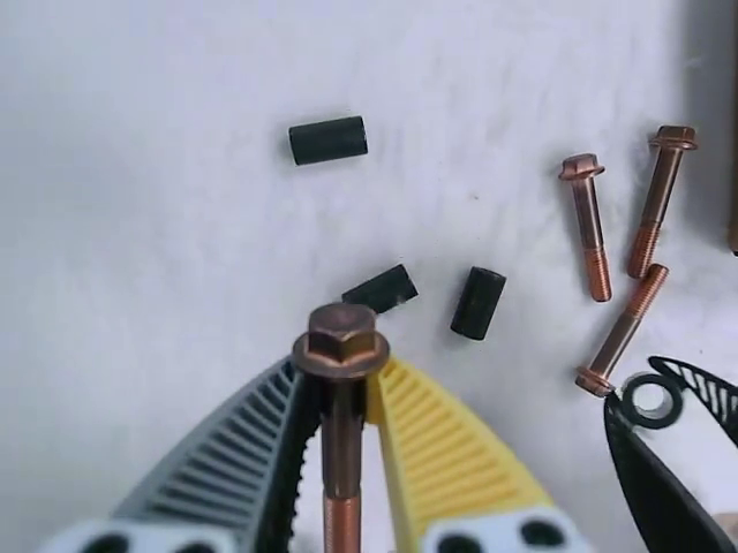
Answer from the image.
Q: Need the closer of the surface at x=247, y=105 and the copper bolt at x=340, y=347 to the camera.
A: The copper bolt at x=340, y=347.
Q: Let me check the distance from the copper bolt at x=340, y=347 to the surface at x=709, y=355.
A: About 24.7 cm.
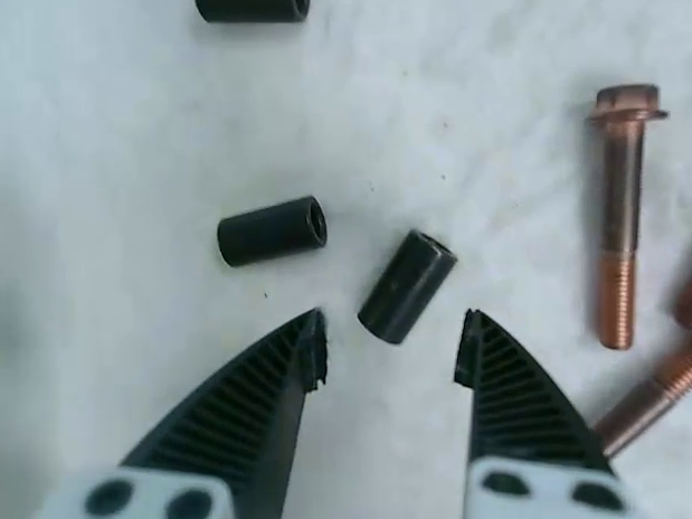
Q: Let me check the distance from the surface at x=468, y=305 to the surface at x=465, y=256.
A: About 1.7 cm.
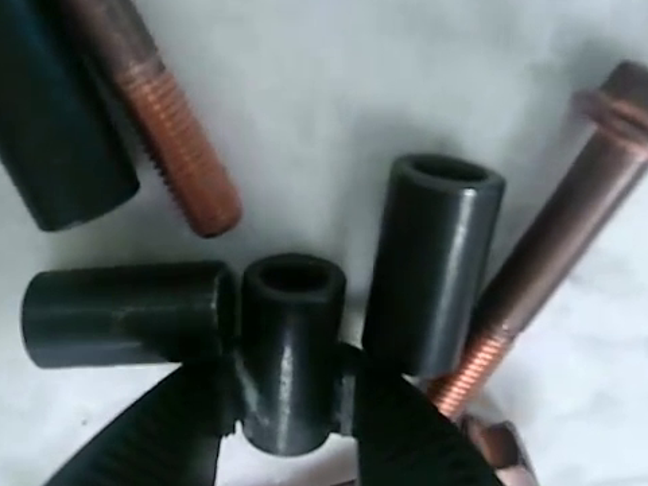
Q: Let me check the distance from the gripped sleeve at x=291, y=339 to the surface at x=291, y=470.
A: About 4.7 cm.
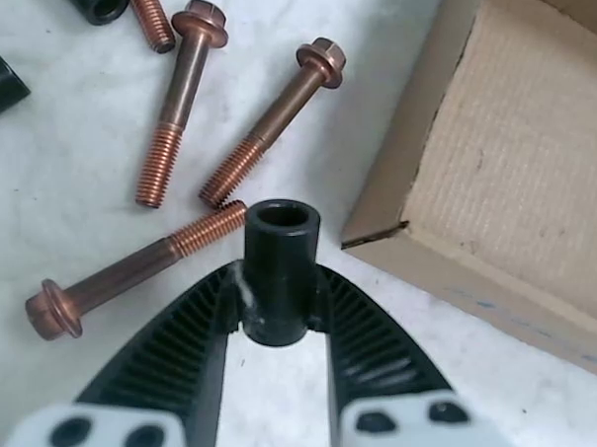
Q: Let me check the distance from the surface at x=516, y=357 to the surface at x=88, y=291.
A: About 18.8 cm.
